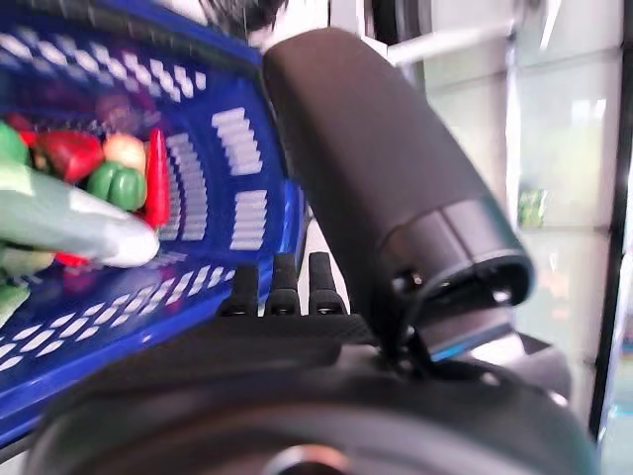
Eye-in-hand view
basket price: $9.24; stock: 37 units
Input: Depth to pixel column 370, row 113, please.
Output: About 6.5 centimetres.
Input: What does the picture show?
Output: It shows a blue plastic basket of vegetables beside a dark robotic gripper.
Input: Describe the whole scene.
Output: A blue basket with slotted sides holds red and green peppers and a long pale green vegetable. Dark robot parts with black fingers fill much of the view. Behind them is a bright, blurry background with what look like glass panels.
Input: Please compare pixel column 63, row 134 and the pale long vegetable at column 69, row 223 and say which is nearer to the camera.
Output: The pale long vegetable at column 69, row 223.
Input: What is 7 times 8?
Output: 7 times 8 is 56.
Input: Depth reading at pixel column 283, row 241?
Output: About 40.8 centimetres.
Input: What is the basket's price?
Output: The basket's price is $9.24.
Input: camera to pixel column 369, row 124 distance pls
Output: About 6.3 centimetres.
